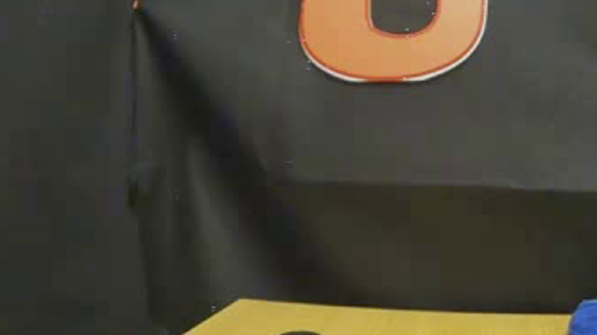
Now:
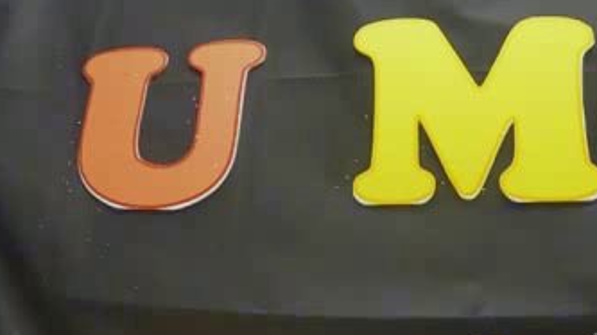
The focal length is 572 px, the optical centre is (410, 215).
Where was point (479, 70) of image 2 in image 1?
out of view
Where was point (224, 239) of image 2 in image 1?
[475, 111]
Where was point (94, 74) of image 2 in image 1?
out of view
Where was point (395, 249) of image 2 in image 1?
out of view
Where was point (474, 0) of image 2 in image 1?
out of view
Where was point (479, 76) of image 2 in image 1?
out of view
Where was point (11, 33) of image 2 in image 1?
out of view
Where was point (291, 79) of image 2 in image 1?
out of view
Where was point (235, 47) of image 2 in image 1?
out of view
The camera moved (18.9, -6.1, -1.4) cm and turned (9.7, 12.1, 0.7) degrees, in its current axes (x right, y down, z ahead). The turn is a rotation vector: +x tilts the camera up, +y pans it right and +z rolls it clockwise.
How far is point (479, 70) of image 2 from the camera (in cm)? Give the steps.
Match in image 1: out of view, so can't triangulate
Estimated depth ≈ 76.3 cm
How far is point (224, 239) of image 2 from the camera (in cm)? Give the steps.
Match in image 1: (475, 111)
Lens distortion: too large to triangulate
Estimated depth ≈ 75.3 cm
